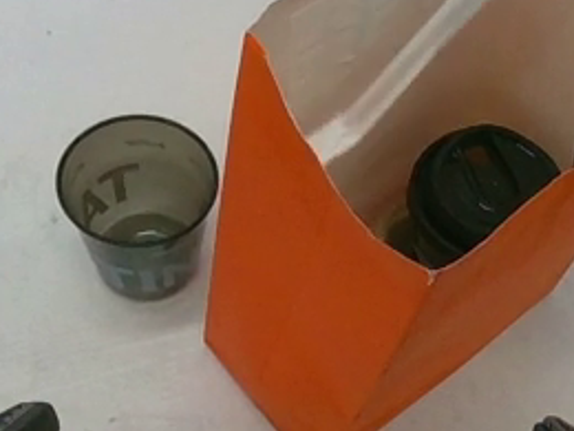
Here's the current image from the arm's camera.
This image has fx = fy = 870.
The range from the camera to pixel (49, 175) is 0.594 meters.
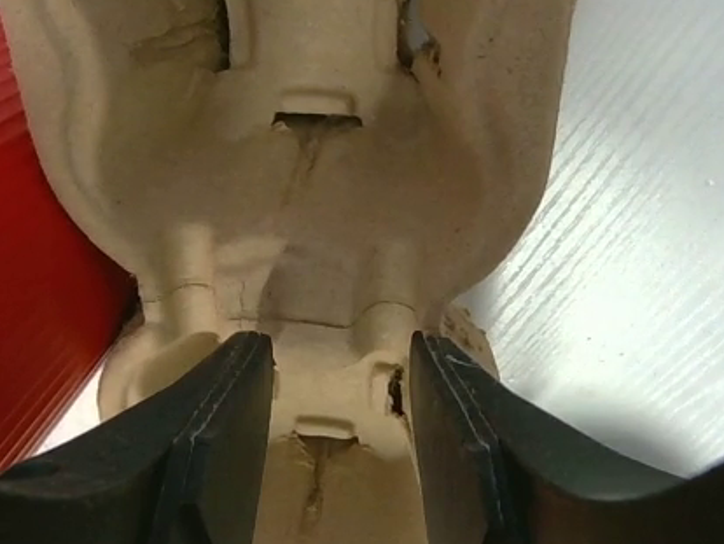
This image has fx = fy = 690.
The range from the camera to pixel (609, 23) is 0.173 meters.
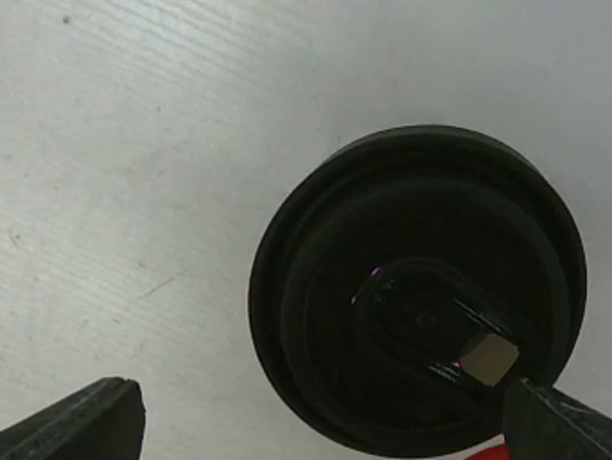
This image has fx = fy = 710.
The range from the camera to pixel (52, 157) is 0.269 meters.
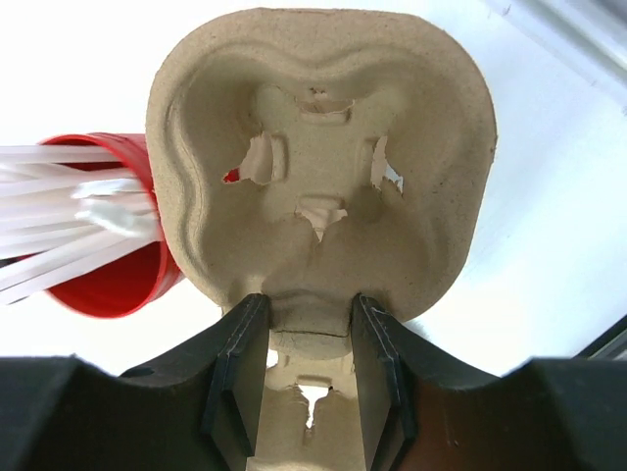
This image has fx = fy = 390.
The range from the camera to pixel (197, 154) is 0.129 meters.
